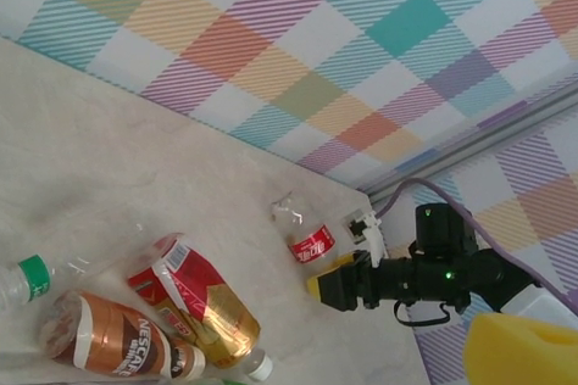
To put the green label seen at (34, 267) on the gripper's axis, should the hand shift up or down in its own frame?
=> Down.
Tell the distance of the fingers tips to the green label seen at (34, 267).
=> 32.9 centimetres.
